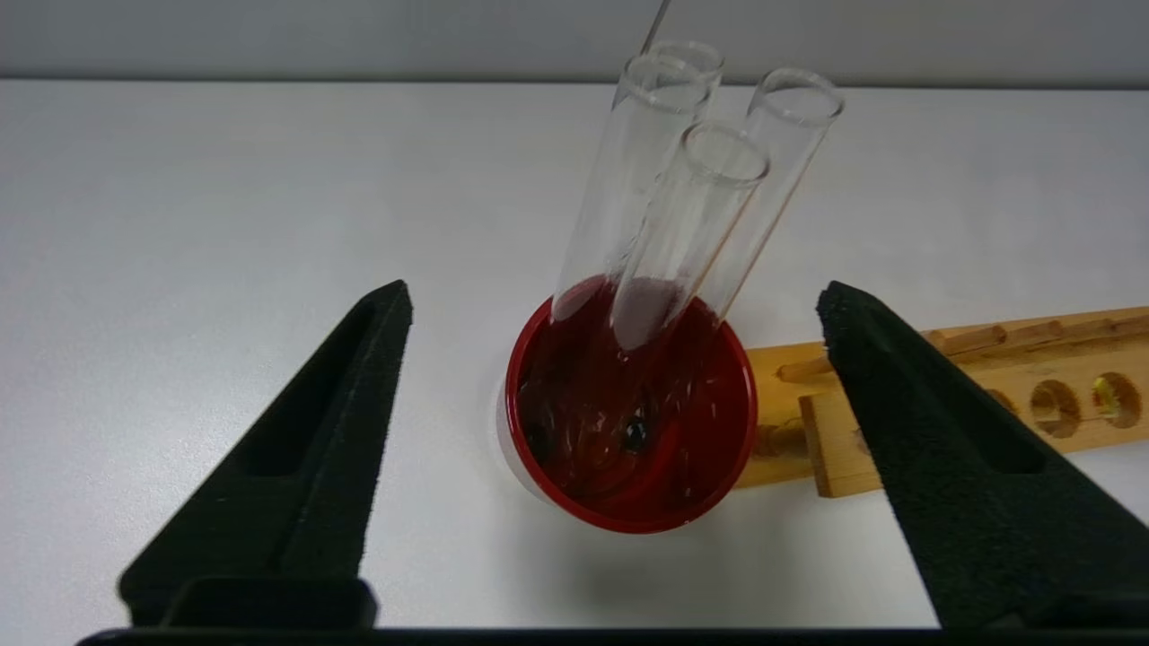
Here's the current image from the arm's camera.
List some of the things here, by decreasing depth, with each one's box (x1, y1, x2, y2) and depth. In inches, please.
- glass test tube: [648, 41, 724, 97]; 12.0 in
- wooden test tube rack: [736, 307, 1149, 497]; 8.6 in
- red cup: [497, 299, 758, 534]; 7.9 in

